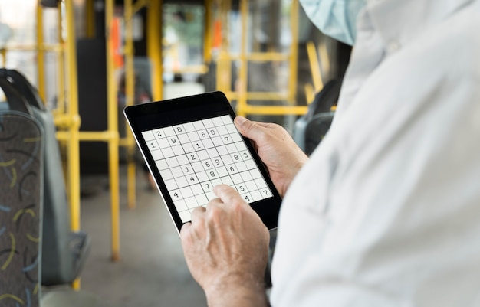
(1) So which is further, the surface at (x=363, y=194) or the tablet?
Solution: Ranking the surface at (x=363, y=194) and the tablet by depth, the farther comes out as the tablet.
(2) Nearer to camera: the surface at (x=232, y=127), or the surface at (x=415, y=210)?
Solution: Out of the surface at (x=232, y=127) and the surface at (x=415, y=210), closest to the camera is the surface at (x=415, y=210).
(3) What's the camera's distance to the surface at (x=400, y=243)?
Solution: Along the camera's viewing axis, the surface at (x=400, y=243) is 81 centimetres out.
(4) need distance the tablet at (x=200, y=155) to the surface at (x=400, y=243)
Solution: The distance from the tablet at (x=200, y=155) to the surface at (x=400, y=243) is 36 centimetres.
